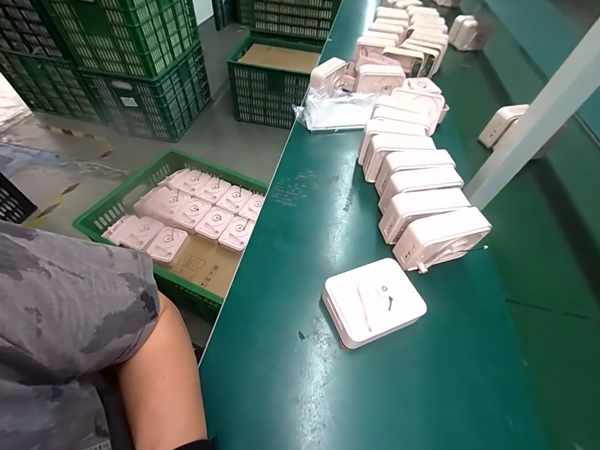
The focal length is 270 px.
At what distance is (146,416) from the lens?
24.9cm

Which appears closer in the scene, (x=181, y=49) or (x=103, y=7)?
(x=103, y=7)

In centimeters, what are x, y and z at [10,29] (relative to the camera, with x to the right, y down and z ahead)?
(-155.7, -105.3, 142.7)

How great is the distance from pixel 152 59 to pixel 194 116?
51.3 cm

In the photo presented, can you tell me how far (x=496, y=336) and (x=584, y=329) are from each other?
0.153m

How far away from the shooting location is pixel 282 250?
469 mm

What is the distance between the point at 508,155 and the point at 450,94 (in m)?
0.930

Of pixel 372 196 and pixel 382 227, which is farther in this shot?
pixel 372 196

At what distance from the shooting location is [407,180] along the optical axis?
46.1 cm

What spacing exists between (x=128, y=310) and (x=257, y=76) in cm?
174.7

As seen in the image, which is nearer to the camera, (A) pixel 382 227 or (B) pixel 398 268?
(B) pixel 398 268

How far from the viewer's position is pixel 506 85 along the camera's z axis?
1.066 metres

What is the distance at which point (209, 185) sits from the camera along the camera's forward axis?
3.472 feet

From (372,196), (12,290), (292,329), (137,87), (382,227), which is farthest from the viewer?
(137,87)

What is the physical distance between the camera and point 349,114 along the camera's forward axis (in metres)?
0.704

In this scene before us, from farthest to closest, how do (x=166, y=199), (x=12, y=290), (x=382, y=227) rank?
(x=166, y=199) → (x=382, y=227) → (x=12, y=290)

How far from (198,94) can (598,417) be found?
221.0 centimetres

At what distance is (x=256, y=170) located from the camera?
211.7 cm

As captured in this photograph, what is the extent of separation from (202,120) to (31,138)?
1.008 meters

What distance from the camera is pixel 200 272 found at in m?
0.885

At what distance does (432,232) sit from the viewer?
1.288ft

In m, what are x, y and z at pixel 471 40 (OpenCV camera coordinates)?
(0.691, -0.739, 1.067)

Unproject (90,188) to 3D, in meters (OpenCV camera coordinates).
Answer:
(-1.187, -0.209, 1.501)
